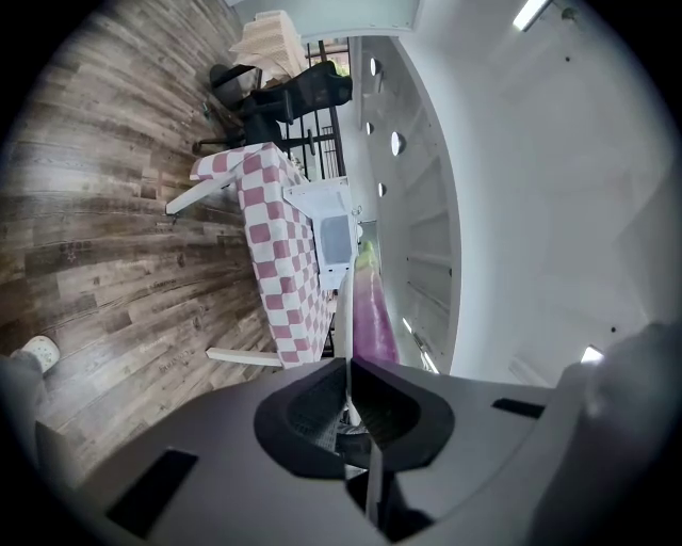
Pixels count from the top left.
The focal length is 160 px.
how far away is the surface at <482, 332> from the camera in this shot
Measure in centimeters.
approx. 167.2 cm
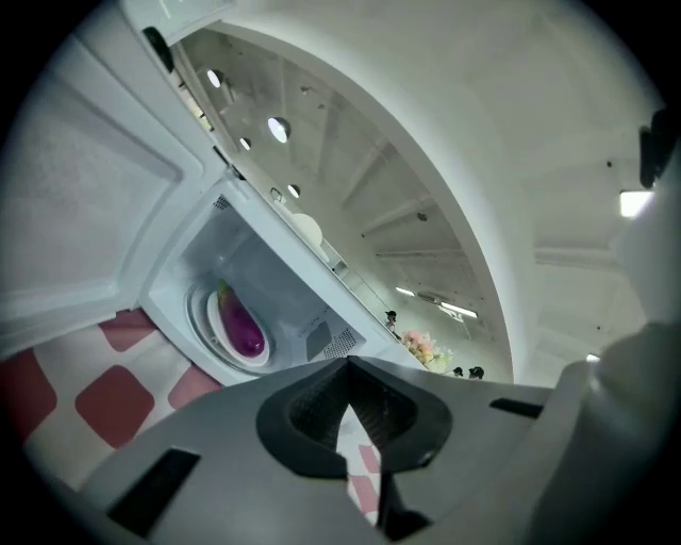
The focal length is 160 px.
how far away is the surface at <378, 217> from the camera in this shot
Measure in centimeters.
approx. 407.3 cm
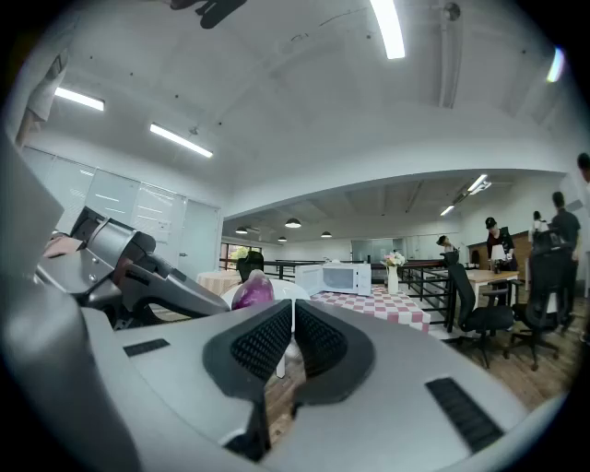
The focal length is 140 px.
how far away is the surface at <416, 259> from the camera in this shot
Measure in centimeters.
approx. 448.4 cm
